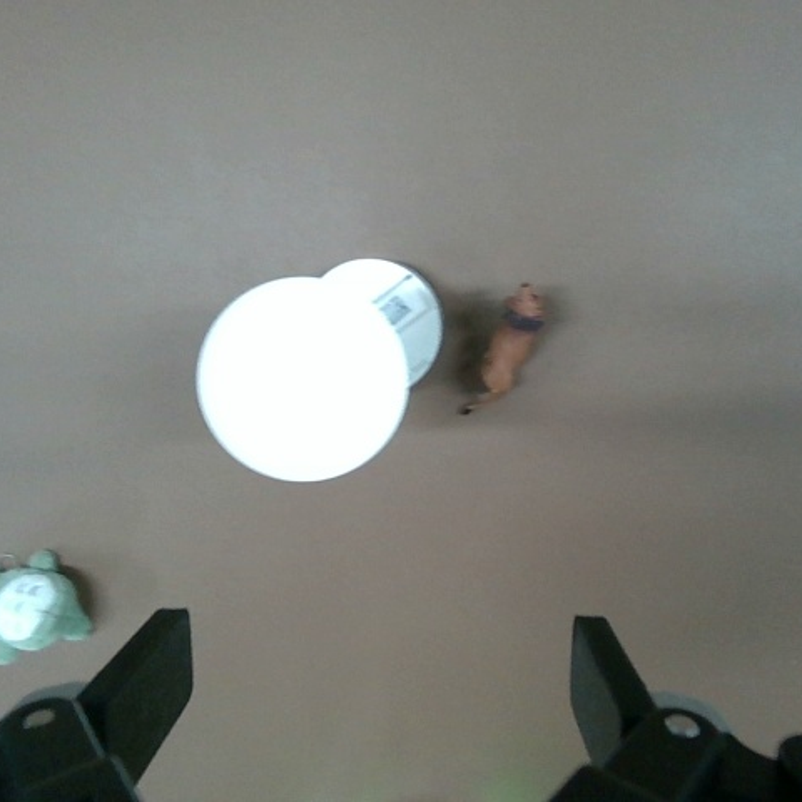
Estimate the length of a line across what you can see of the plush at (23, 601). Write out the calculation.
Physical size ≈ 9.0 cm
Edges: (12, 566), (39, 650)
Size in pixels = √((39 − 12)² + (650 − 566)²) = 88 px
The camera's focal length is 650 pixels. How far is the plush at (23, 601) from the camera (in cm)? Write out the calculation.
Depth = focal length × physical size ÷ size in pixels = 650 × 9.0 ÷ 88 = 66.5 cm
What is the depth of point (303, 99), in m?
0.544
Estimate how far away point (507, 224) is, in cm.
55.3
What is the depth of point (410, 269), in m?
0.567
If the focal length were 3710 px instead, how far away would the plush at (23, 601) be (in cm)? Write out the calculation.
Depth = focal length × physical size ÷ size in pixels = 3710 × 9.0 ÷ 88 = 379.4 cm
